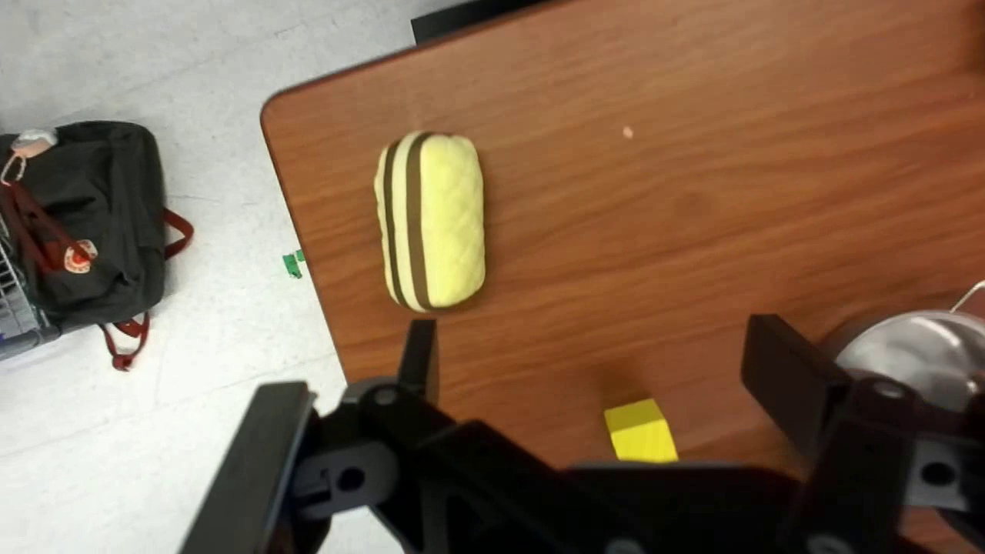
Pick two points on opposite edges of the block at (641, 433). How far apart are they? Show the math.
Actual size ~ 3.2 cm
Endpoints: (611, 442), (668, 427)
Size in the image = sqrt((668 - 611)**2 + (442 - 427)**2) = 59 px
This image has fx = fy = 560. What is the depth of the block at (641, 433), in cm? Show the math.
Depth = focal length * actual size / size in the image = 560 * 3.2 / 59 = 30.4 cm
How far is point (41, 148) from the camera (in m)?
1.019
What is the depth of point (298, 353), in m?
1.137
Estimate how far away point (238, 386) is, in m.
1.158
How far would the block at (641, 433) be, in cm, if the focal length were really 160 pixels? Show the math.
Depth = focal length * actual size / size in the image = 160 * 3.2 / 59 = 8.7 cm
